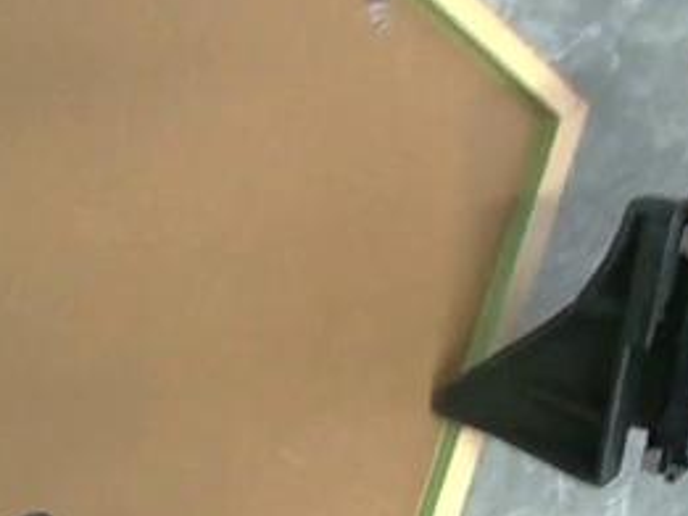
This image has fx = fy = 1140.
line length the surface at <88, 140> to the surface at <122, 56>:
2.8 centimetres
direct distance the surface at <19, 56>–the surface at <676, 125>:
34.4 centimetres
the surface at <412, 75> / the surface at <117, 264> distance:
14.5 centimetres
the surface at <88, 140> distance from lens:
35.5 centimetres
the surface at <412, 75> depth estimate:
44.3 centimetres
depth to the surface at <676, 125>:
56.9 centimetres
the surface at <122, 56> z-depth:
36.2 centimetres
